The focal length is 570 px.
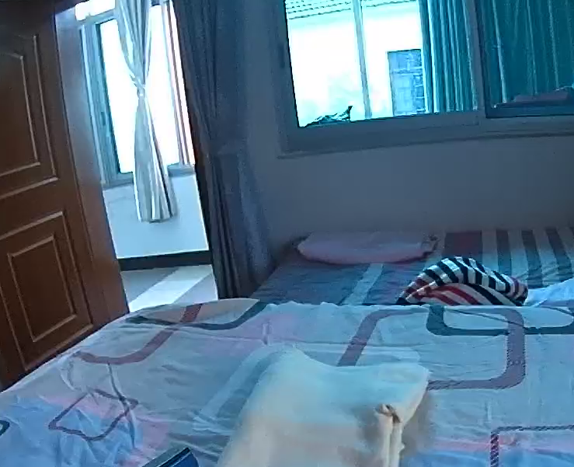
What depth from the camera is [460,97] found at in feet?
7.828

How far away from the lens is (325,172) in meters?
2.459

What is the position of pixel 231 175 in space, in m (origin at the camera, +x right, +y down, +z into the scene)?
(-0.240, -0.246, 2.454)

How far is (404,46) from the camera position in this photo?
2.450 m

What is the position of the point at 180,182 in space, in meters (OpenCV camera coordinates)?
(-0.792, -0.388, 4.246)

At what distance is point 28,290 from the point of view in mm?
2540

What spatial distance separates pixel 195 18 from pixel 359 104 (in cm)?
83.5

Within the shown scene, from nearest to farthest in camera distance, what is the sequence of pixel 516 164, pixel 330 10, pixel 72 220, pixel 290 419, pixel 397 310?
pixel 290 419 → pixel 397 310 → pixel 516 164 → pixel 330 10 → pixel 72 220

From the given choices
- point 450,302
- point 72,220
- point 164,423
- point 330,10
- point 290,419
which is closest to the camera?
point 290,419

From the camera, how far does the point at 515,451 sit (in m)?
0.510

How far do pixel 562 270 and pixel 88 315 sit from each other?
2275 millimetres

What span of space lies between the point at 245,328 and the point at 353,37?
1929mm

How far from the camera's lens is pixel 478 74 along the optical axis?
88.61 inches

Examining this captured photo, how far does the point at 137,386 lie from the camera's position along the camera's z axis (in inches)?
30.33

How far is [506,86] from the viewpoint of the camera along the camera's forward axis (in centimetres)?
230.5

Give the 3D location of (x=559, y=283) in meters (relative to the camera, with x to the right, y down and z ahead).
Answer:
(0.765, 0.129, 1.501)

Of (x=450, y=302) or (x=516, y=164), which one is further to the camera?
(x=516, y=164)

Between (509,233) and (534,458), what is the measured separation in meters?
1.850

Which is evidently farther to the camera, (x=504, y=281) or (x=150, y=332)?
(x=504, y=281)

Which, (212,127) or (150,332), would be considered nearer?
(150,332)

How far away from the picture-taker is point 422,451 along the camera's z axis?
0.542 metres

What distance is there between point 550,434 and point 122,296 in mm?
2852

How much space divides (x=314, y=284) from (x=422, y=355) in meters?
1.206
